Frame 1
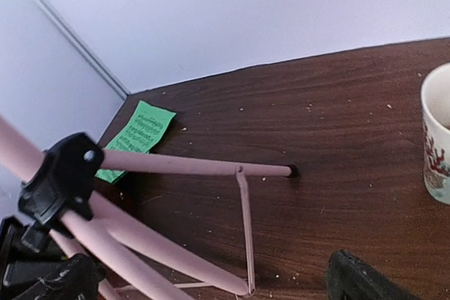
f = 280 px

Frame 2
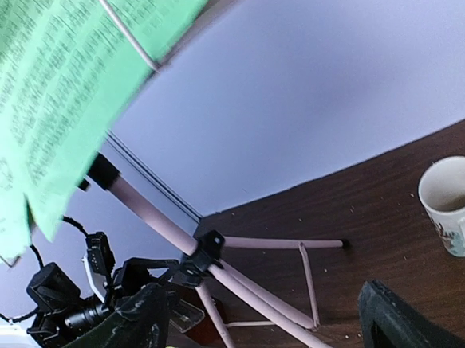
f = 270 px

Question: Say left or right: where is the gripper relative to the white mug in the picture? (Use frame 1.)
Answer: left

